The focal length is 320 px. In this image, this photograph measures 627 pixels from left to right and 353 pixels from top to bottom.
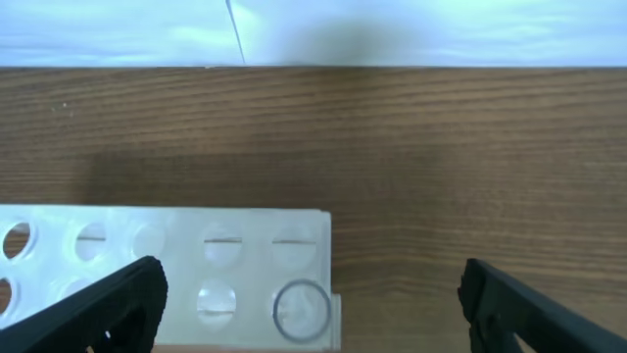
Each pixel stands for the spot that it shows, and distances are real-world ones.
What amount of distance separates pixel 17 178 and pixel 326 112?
9.62 inches

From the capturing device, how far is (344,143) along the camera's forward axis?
0.249 metres

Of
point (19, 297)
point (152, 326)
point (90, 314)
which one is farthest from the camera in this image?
point (19, 297)

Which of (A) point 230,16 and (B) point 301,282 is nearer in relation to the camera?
(B) point 301,282

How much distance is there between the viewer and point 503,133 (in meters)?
0.251

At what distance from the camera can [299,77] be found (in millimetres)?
269

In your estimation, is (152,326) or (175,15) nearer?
(152,326)

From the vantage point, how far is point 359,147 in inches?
9.77

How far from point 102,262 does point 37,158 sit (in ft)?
0.586

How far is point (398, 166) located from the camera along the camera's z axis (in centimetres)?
24.3

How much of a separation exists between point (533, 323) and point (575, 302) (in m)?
0.198

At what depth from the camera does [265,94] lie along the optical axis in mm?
264

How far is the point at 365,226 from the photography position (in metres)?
0.229

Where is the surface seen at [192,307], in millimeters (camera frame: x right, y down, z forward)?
(-49, 52, 131)

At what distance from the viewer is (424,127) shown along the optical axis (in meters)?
0.253

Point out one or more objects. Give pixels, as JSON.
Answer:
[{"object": "rack", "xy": [168, 265]}]

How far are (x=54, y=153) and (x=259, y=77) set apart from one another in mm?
172

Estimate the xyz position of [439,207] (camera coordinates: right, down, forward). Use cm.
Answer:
(9.2, 2.0, 23.2)
